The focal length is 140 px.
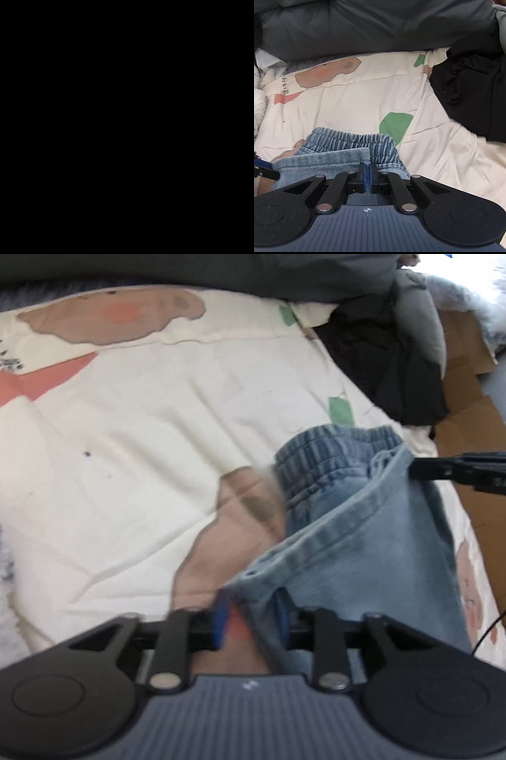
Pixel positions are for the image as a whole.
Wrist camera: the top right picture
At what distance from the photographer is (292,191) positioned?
0.06 metres

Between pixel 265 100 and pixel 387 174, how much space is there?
401mm

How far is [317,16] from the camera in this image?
296mm

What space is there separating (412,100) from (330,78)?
21.4 centimetres

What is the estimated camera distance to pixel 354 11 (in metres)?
0.29

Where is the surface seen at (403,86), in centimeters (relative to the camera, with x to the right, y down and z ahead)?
(5.0, -8.5, 30.3)

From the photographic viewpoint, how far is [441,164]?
0.22 metres

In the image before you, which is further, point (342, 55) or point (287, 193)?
point (342, 55)

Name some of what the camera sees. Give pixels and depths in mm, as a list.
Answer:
- black garment (486, 100): 222 mm
- dark grey duvet (369, 29): 323 mm
- jeans (335, 155): 145 mm
- bedsheet (362, 100): 297 mm

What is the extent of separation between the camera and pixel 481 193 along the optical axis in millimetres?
187

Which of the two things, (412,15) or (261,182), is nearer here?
(261,182)

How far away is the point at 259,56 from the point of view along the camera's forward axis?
0.34 metres

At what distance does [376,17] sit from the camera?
0.30 metres

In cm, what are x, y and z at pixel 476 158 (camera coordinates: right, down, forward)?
(17.2, 5.5, 21.4)

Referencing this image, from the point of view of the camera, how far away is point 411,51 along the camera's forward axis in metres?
0.37

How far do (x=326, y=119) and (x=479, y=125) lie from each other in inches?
11.75

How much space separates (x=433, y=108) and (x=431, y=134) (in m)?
0.06
